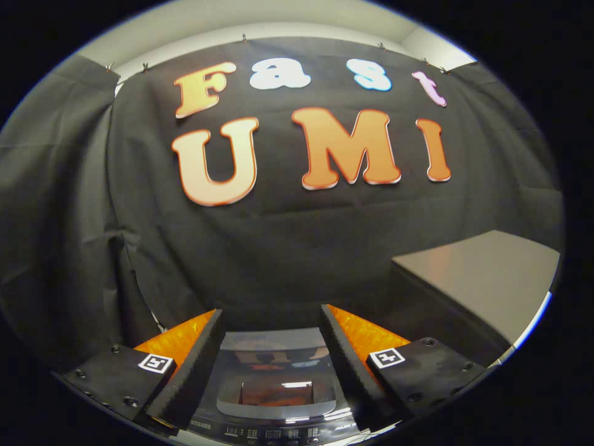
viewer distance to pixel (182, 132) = 63.1 centimetres.
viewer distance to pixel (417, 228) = 71.6 centimetres.
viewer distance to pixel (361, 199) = 68.9 centimetres.
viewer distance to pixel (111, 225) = 49.7 centimetres.
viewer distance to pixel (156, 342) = 7.5 centimetres.
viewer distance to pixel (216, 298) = 72.3 centimetres.
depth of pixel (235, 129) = 63.8 centimetres.
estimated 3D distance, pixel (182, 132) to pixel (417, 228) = 102.4 centimetres.
